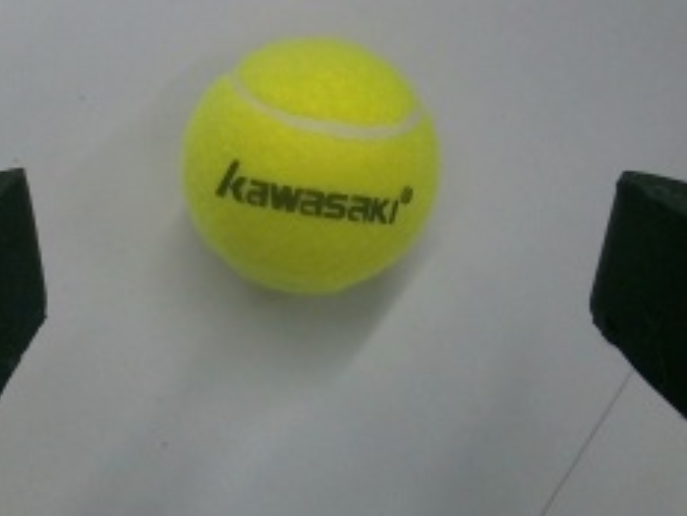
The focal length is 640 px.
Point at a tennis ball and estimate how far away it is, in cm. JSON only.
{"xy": [311, 151], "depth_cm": 14.0}
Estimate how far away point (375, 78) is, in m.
0.15
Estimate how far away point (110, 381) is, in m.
0.18
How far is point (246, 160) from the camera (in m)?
0.14
